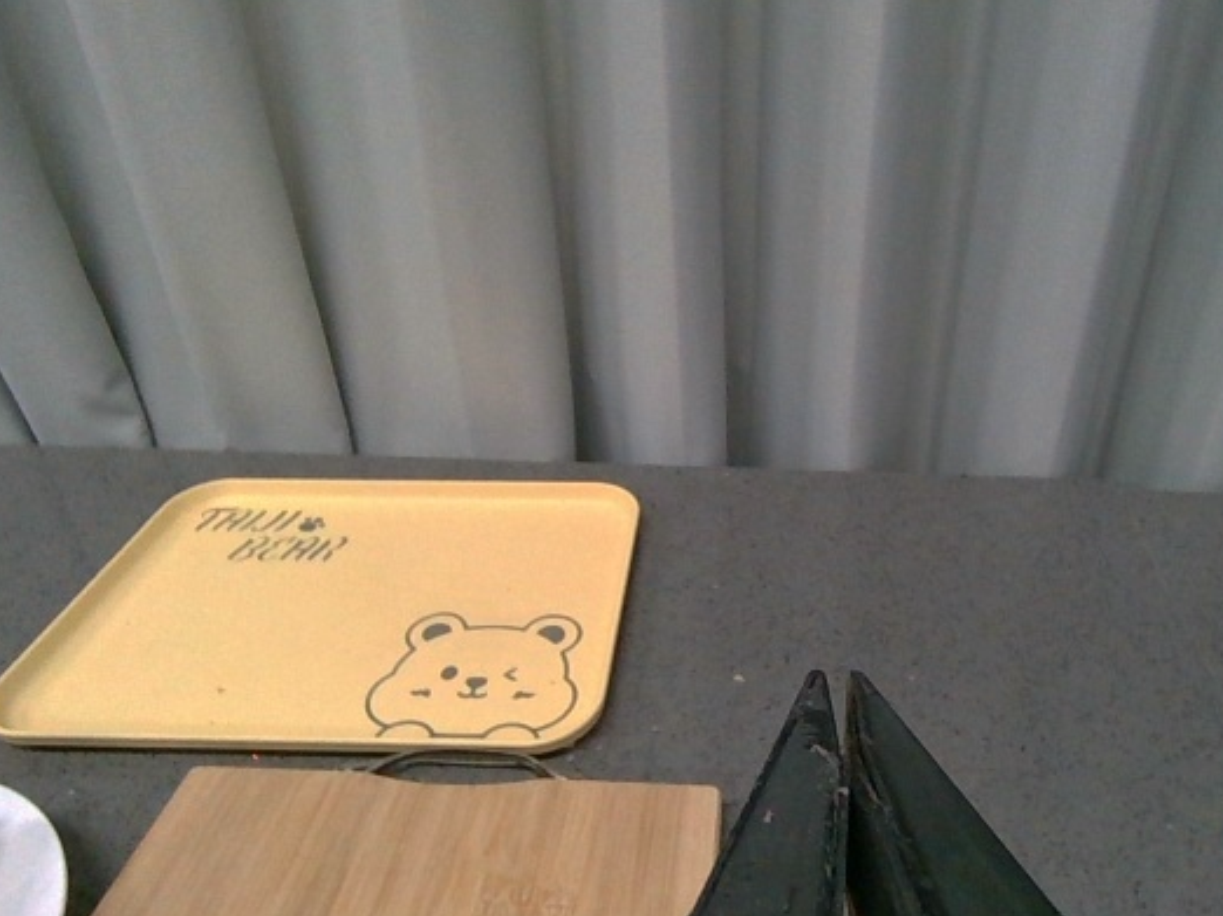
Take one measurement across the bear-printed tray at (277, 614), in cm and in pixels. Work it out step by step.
Real size: about 30.5 cm
Edge pixels: (59, 616), (619, 616)
Size in pixels = 619 - 59 = 560 px
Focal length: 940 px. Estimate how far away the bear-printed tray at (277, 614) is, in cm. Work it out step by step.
Distance from the camera = focal length * real size / size in pixels = 940 * 30.5 / 560 = 51.2 cm
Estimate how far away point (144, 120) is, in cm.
51.6
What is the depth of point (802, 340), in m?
0.630
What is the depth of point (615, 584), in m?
0.539
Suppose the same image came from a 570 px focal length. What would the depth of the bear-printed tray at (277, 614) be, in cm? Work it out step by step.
Distance from the camera = focal length * real size / size in pixels = 570 * 30.5 / 560 = 31.0 cm
